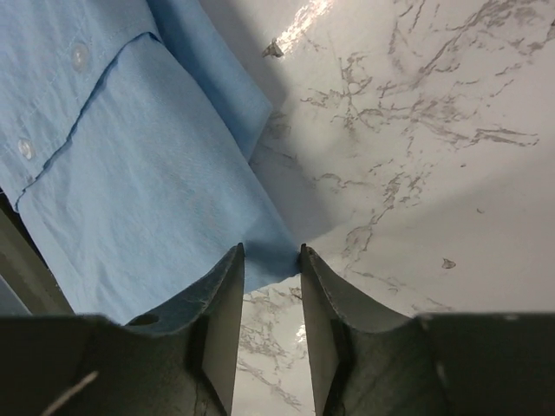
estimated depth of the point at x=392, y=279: 16 centimetres
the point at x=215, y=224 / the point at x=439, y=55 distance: 11 centimetres
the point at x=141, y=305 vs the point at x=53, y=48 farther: The point at x=141, y=305
